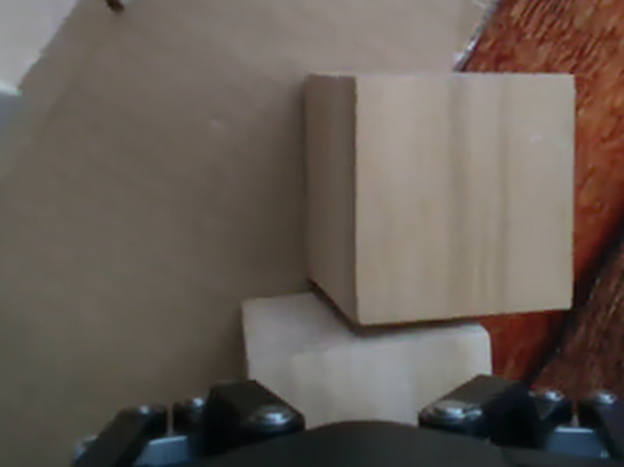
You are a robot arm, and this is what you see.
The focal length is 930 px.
- What's the grasp width for the tiny wooden cube at pixel (439, 149), in meters?
- 0.073m
- How far does the camera sit from the tiny wooden cube at pixel (439, 149), in meters?
- That's 0.226m.
